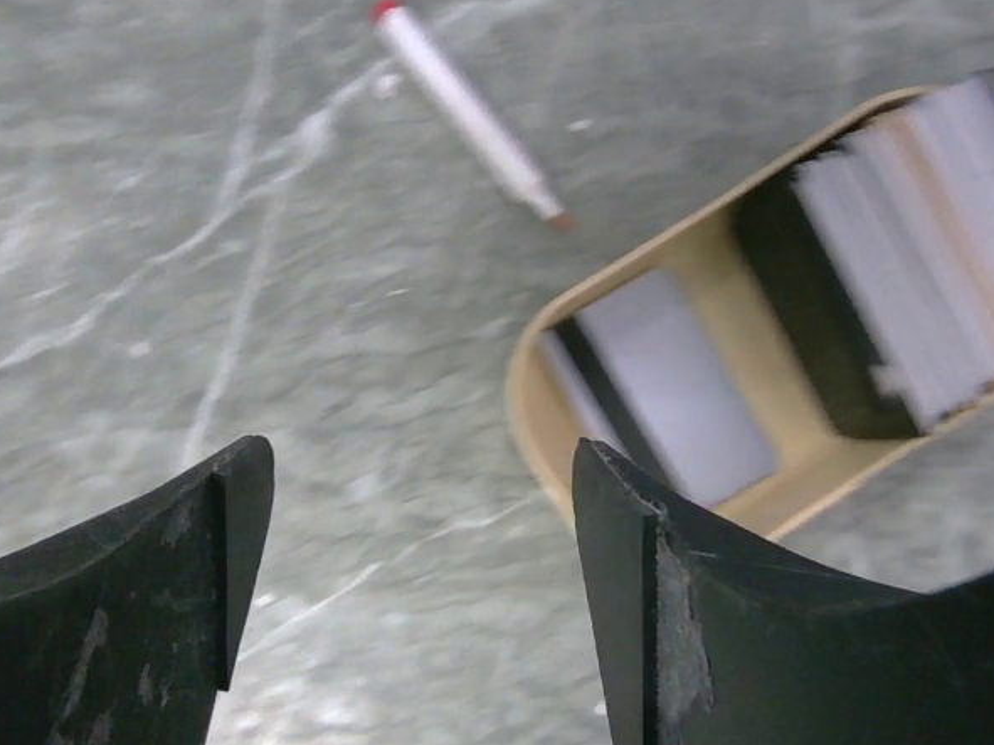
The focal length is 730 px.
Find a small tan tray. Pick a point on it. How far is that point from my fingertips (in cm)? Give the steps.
Where the fingertips would meet: pixel (420, 458), depth ≈ 14.9 cm
Small tan tray: pixel (830, 461), depth ≈ 25.6 cm
Forward = object depth - fingertip depth = 25.6 - 14.9 = 10.7 cm
Right of the fingertips ≈ 14.0 cm
Down from the fingertips ≈ 1.5 cm
Distance = sqrt(forward^2 + right^2 + down^2) = sqrt(10.7^2 + 14.0^2 + 1.5^2) = 17.7 cm
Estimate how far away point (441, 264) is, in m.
0.281
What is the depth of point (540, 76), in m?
0.283
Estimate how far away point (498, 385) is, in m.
0.279
